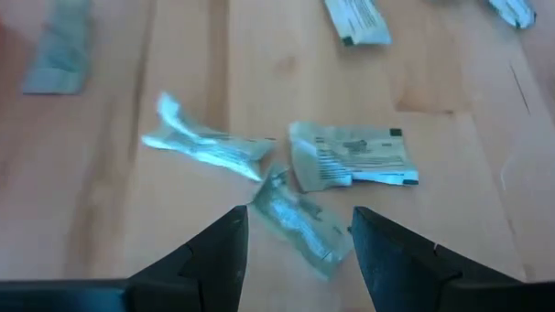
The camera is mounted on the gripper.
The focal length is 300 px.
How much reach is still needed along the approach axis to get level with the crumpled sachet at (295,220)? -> Around 0.012 meters forward.
